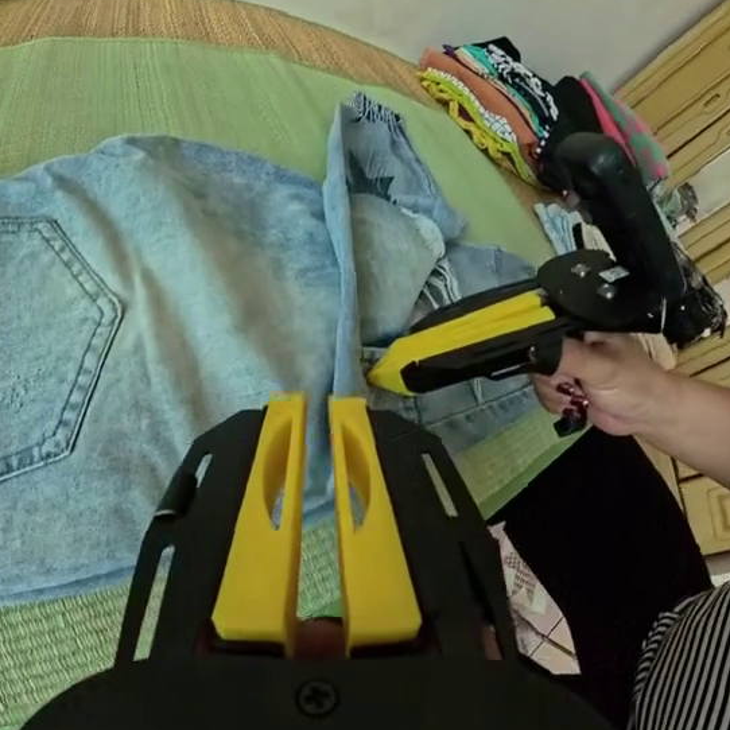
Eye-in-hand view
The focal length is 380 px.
Depth estimate for the spot at pixel (407, 362), please.
(A) 1.9 inches
(B) 5.0 inches
(C) 8.1 inches
(D) 3.1 inches
-> (C)
How far does the camera sit from the spot at pixel (494, 148)?
(A) 49.8 inches
(B) 10.0 inches
(C) 17.0 inches
(D) 29.1 inches
-> (D)
Could you estimate how far the spot at pixel (124, 418) is from the camera?
(A) 7.2 inches
(B) 3.7 inches
(C) 1.9 inches
-> (A)
The spot at pixel (381, 270) and the spot at pixel (88, 644): which is further from the camera?
(A) the spot at pixel (88, 644)
(B) the spot at pixel (381, 270)
-> (B)
Depth check: which is nearer the camera, the spot at pixel (434, 147) or the spot at pixel (18, 507)?
(A) the spot at pixel (18, 507)
(B) the spot at pixel (434, 147)
-> (A)
